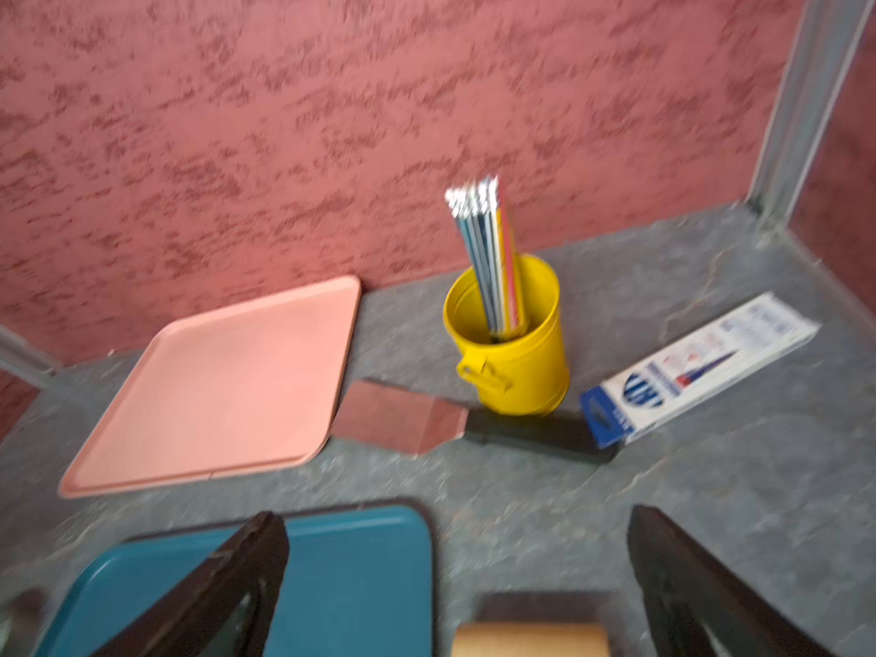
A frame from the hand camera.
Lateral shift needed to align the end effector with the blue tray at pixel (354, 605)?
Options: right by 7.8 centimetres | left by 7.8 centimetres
left by 7.8 centimetres
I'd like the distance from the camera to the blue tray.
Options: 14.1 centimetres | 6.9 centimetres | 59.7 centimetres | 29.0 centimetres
29.0 centimetres
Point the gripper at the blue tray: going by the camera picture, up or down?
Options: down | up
down
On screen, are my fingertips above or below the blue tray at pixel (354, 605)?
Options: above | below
above
